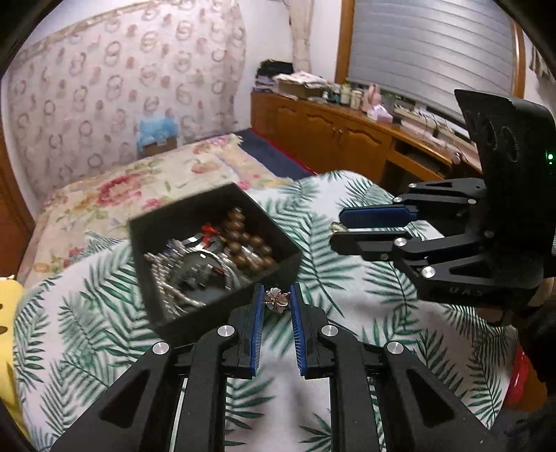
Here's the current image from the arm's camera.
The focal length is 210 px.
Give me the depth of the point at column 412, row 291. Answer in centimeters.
20.9 cm.
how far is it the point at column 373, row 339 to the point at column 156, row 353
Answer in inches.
7.1 in.
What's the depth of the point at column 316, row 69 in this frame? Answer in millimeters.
1545 mm.
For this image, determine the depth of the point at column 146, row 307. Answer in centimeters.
12.1 cm.
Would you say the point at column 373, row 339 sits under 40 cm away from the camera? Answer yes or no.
Yes.
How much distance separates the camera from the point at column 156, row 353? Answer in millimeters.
60 mm.
